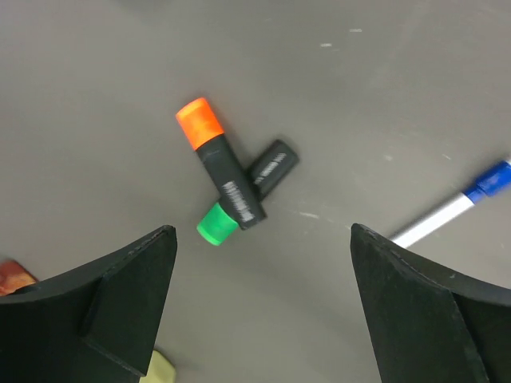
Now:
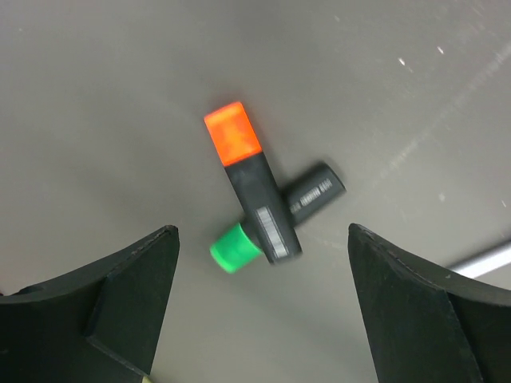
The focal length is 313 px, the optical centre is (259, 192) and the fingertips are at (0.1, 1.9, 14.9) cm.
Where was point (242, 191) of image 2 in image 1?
[211, 169]
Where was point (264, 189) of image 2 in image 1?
[229, 166]
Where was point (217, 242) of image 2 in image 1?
[202, 221]
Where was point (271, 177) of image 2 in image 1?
[233, 156]
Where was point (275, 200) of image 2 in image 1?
[239, 175]
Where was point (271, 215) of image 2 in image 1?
[235, 186]
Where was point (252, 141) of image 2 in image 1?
[215, 127]
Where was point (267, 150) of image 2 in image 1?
[230, 134]
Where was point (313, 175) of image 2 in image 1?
[270, 150]
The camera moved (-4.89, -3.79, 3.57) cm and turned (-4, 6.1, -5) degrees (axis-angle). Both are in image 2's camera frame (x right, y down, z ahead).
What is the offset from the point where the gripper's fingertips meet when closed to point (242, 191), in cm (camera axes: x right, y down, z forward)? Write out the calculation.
Same point in image 1: (211, 169)
Lens distortion: small
Corrected for the turn = (211, 169) rotated by (4, -6.1, 5) degrees = (179, 140)
Shift in x = 179 - 242 = -63 px
Pixels from centre = 179 - 259 = -80 px
Depth = (focal length * move right - pixels from centre * move ahead) / shift = (313 * (-4.89) - (-80) * 3.57) / (-63) = (-1530.57 - (-285.6)) / (-63) = -1244.97 / (-63) = 19.8 cm
Right of the camera = (x - centre x) * depth / focal length = (242 - 259) * 19.8 / 313 = -1.1 cm
Down from the camera = (y - centre y) * depth / focal length = (191 - 192) * 19.8 / 313 = -0.1 cm
Offset = (right, down, depth) - fingertips = (-1.1, -0.1, 19.8) - (0.1, 1.9, 14.9) = (-1.2, -2.0, 4.9) cm
Between the fingers? no
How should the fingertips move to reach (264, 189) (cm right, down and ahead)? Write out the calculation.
Same point in image 1: (229, 166)
Lens distortion: small
Corrected for the turn = (229, 166) rotated by (4, -6.1, 5) degrees = (198, 139)
Shift in x = 198 - 264 = -66 px
Pixels from centre = 198 - 259 = -61 px
Depth = (focal length * move right - pixels from centre * move ahead) / shift = (313 * (-4.89) - (-61) * 3.57) / (-66) = (-1530.57 - (-217.77)) / (-66) = -1312.8 / (-66) = 19.9 cm
Right of the camera = (x - centre x) * depth / focal length = (264 - 259) * 19.9 / 313 = 0.3 cm
Down from the camera = (y - centre y) * depth / focal length = (189 - 192) * 19.9 / 313 = -0.2 cm
Offset = (right, down, depth) - fingertips = (0.3, -0.2, 19.9) - (0.1, 1.9, 14.9) = (0.2, -2.1, 5.0) cm
Between the fingers? no
